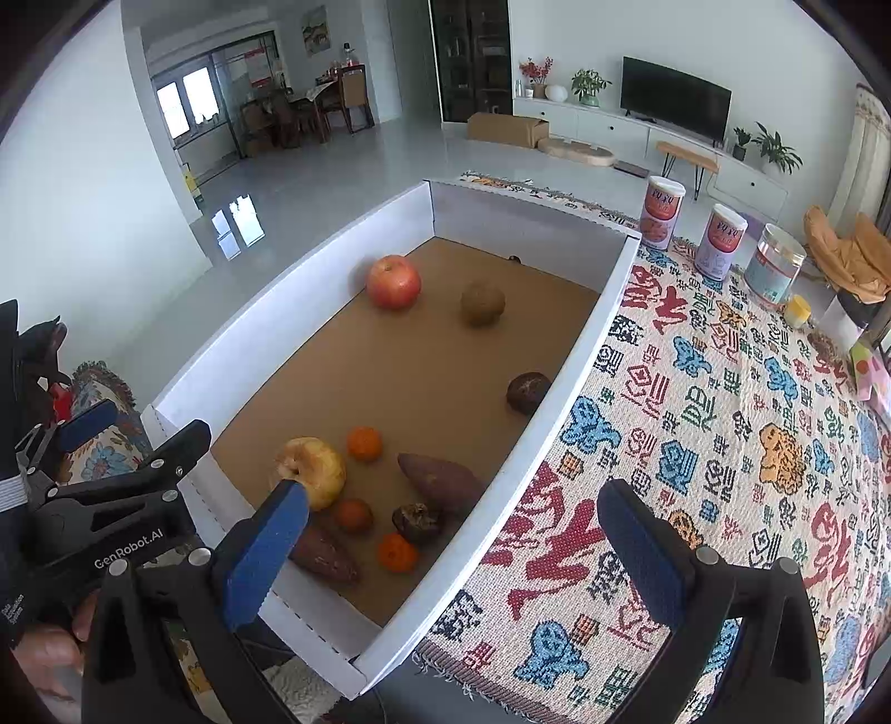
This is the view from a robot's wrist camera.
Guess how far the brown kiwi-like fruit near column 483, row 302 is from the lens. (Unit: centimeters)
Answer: 36.1 cm
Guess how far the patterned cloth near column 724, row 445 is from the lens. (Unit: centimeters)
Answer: 27.8 cm
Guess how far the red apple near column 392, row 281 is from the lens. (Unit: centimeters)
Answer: 37.5 cm
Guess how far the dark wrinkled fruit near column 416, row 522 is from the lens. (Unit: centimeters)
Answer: 23.8 cm
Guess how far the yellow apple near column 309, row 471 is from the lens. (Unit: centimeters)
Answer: 24.8 cm
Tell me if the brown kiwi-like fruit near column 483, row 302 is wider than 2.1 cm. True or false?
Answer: true
